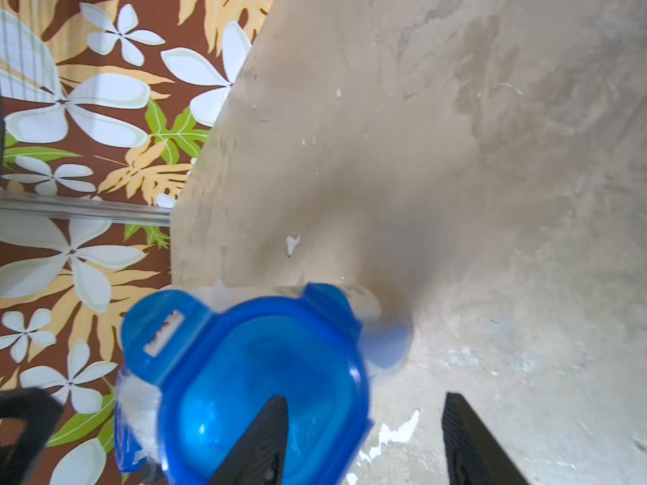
- farthest of point (66, 156) and the lid @ (256, 381): Point (66, 156)
- d_depth(point (35, 8), point (600, 371)): 0.315 m
- estimated depth of point (378, 474): 0.255 m
- point (354, 121) camera range: 0.295 m
- point (17, 37) range from camera: 0.484 m
- point (321, 208)–the lid @ (256, 381) distance: 0.215 m
